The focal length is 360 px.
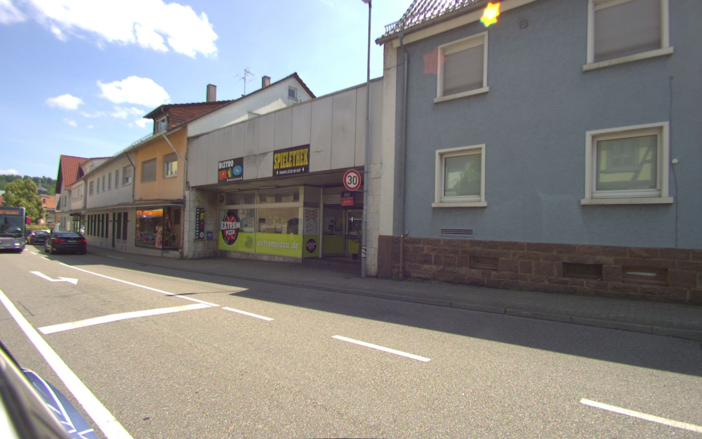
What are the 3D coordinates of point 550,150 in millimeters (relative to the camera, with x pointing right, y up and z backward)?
(4433, 1420, -7873)

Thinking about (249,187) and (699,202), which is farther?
(249,187)

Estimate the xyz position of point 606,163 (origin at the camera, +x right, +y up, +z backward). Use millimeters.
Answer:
(5304, 1079, -7414)

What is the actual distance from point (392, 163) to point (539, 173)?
3.81 m

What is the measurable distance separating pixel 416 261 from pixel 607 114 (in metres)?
5.21

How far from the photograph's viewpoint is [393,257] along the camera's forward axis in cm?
1026

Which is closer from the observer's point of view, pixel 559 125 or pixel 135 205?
pixel 559 125

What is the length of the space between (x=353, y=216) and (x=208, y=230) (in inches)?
301

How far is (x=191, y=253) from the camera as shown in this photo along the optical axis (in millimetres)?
18521

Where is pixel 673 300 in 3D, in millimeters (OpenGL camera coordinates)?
(5857, -1431, -6516)

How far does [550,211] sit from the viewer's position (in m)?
7.85

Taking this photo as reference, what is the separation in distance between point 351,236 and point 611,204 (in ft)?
32.1

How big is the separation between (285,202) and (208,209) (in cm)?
403

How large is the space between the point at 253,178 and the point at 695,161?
43.0ft

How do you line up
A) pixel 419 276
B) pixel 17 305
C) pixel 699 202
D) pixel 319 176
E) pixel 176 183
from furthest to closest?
pixel 176 183, pixel 319 176, pixel 419 276, pixel 17 305, pixel 699 202

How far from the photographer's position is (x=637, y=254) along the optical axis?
6.85 metres

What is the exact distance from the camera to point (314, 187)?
1535 centimetres

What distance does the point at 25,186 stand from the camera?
77451 millimetres

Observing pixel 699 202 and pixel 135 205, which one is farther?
pixel 135 205

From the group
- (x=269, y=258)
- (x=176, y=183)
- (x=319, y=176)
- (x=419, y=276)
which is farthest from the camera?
(x=176, y=183)

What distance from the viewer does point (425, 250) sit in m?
9.65

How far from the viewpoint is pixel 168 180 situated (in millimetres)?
20311

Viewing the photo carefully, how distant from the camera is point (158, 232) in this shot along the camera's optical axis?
20963 mm
